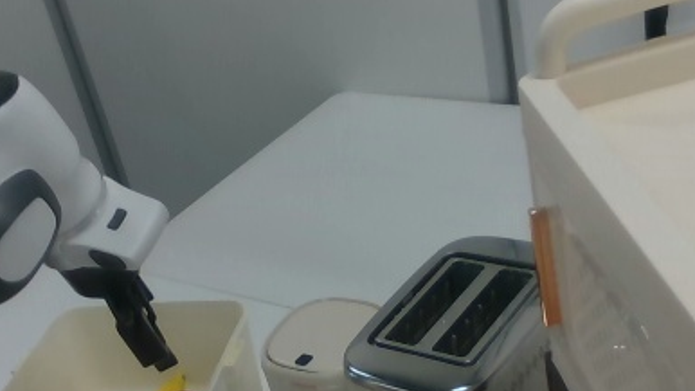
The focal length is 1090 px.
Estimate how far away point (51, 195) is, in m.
0.87
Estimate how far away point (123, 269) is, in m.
0.98
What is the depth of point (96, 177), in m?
0.93
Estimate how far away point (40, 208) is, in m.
0.85
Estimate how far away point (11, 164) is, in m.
0.84
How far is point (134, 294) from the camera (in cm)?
102.1
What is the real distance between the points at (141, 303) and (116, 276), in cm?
6.0
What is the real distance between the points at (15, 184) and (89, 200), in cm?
9.1
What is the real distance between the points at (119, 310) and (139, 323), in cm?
3.1
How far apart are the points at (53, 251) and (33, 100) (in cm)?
14.1
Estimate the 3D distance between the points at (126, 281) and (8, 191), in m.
0.19
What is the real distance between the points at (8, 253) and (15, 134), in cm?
9.1
